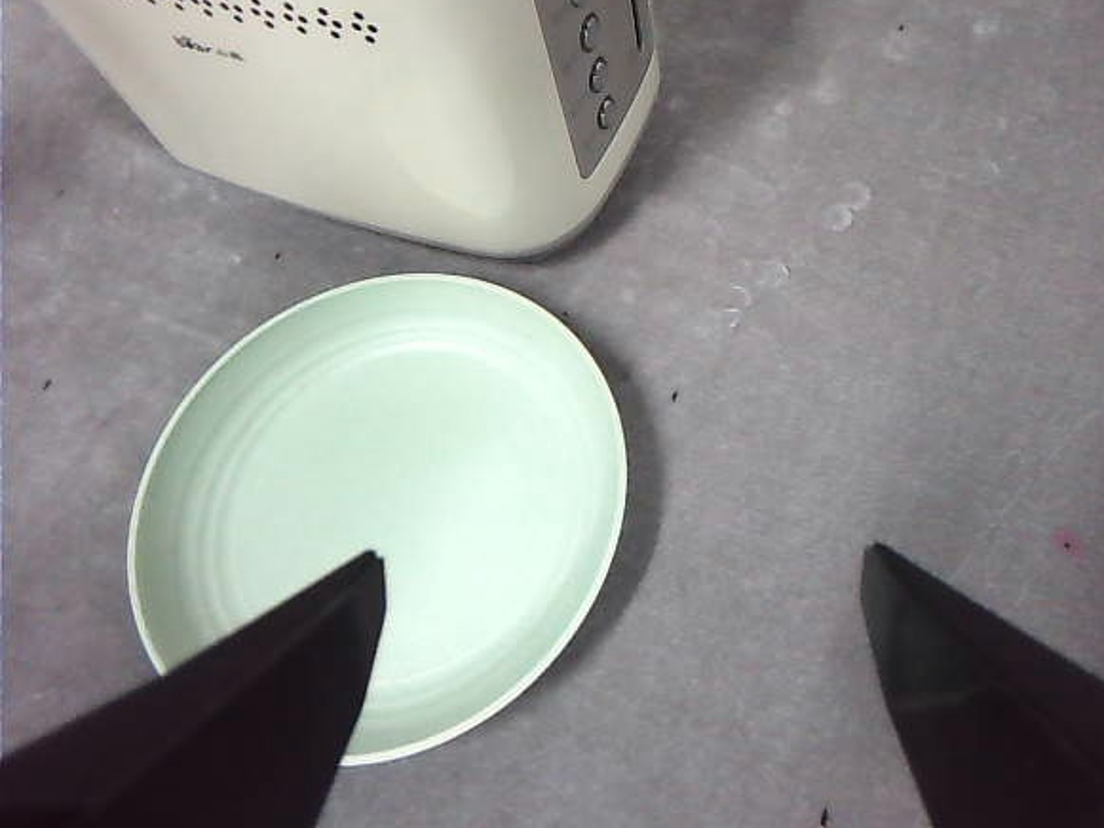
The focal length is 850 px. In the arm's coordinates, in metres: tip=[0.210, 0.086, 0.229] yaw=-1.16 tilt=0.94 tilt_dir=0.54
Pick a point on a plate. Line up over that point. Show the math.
Plate: pixel (379, 508)
Going straight down, the gripper lands at: (726, 770)
Error right in the picture ≈ -0.137 m
Error up in the picture ≈ 0.100 m
Picture right, in the arm's axes = (cos(yaw), sin(yaw)) = (cos(-1.16), sin(-1.16)) = (0.399, -0.917)
Picture up, in the arm's axes = (-sin(yaw), cos(yaw)) = (0.917, 0.399)
Move = error right × picture right + error up × picture up = -0.137 × (0.399, -0.917) + 0.100 × (0.917, 0.399) = (0.037, 0.166) m
Target = tip + move = (0.210, 0.086) + (0.037, 0.166) = (0.247, 0.252) m
Distance to move = √(0.037² + 0.166²) = 0.170 m
Lined up before moving (within 0.02 m)? 0.170 ≥ 0.02, so no
